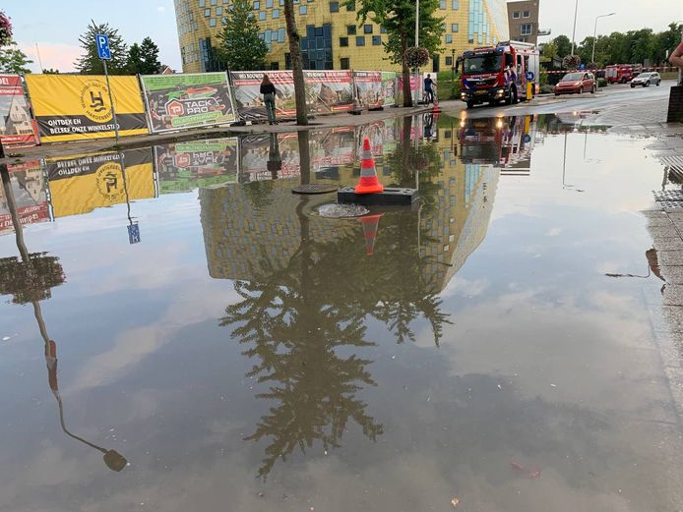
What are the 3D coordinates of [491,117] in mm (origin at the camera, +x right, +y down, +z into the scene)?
(7096, -6561, 24656)

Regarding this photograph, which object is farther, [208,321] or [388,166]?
[388,166]

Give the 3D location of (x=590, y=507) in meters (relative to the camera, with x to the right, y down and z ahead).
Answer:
(1.08, 1.09, 2.26)

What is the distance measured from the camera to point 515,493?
2.35 metres

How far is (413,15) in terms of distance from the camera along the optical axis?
34.7 m

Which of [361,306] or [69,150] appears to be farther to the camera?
[69,150]

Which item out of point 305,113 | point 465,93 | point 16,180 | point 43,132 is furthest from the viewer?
point 465,93

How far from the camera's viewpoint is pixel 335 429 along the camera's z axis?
9.37 feet

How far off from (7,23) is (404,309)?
48.7 ft

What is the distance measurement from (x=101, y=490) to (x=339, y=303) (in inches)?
94.3

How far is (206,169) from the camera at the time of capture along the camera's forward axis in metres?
12.4

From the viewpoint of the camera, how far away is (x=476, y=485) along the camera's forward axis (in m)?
2.40

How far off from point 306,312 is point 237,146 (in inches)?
531

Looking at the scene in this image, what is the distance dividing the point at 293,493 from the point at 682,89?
19616mm

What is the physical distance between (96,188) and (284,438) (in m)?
9.30

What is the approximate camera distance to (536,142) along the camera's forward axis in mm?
15023

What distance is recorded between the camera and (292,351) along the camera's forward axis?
3.73 m

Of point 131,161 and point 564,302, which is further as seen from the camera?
point 131,161

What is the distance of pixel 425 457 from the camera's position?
8.49 feet

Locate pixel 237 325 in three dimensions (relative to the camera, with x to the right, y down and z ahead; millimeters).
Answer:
(-834, 561, 4188)

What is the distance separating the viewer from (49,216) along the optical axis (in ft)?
27.5

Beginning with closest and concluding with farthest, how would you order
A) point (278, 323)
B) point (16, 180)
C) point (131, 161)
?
point (278, 323) < point (16, 180) < point (131, 161)

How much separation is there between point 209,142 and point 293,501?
17.7 m
